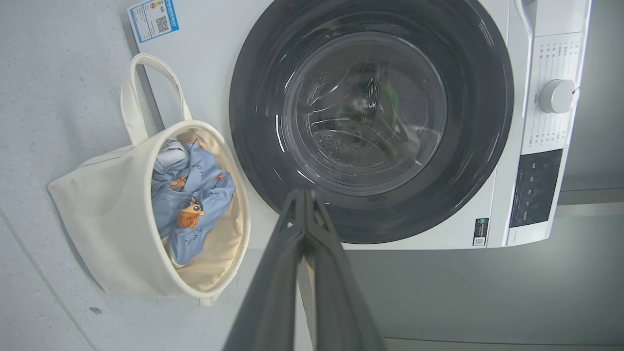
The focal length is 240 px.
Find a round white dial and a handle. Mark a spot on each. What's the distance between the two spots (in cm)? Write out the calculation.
Round white dial: at (559, 91), depth ≈ 36.4 cm
Handle: at (130, 110), depth ≈ 33.2 cm
Gap across the image ≈ 66.4 cm
Depth gap = 36.4 − 33.2 = 3.2 cm
Straight-line distance = √(gap across the image² + depth gap²) = √(66.4² + 3.2²) = 66.5 cm
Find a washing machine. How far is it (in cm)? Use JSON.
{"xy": [391, 104], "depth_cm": 46.4}
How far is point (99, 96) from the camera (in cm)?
46.4
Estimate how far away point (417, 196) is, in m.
0.46
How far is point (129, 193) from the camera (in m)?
0.32
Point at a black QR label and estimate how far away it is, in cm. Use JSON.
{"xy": [161, 21], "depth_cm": 48.0}
